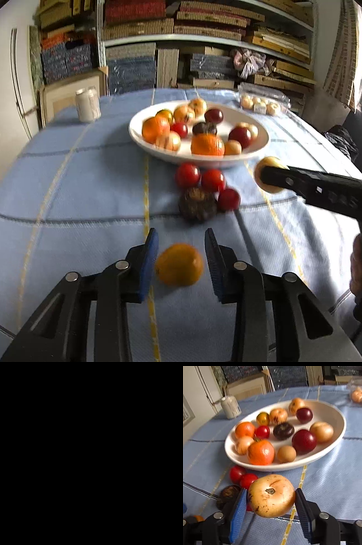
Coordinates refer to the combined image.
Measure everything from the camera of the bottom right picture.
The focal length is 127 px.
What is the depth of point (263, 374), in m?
1.119
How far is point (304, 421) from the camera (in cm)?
26.8
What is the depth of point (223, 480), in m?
0.235
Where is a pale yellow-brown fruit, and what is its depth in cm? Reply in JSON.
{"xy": [271, 496], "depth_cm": 10.8}
